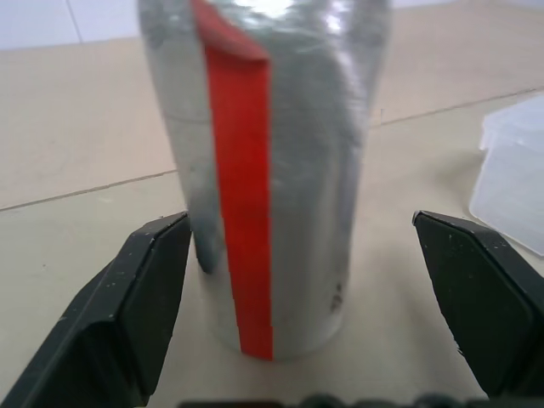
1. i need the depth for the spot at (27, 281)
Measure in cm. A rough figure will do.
13 centimetres
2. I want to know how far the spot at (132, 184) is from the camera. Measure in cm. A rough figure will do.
18 centimetres
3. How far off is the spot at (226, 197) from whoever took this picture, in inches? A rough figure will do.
3 inches
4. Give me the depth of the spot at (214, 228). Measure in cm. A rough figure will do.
7 centimetres
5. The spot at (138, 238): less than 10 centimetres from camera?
yes
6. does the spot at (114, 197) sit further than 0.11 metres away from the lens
yes
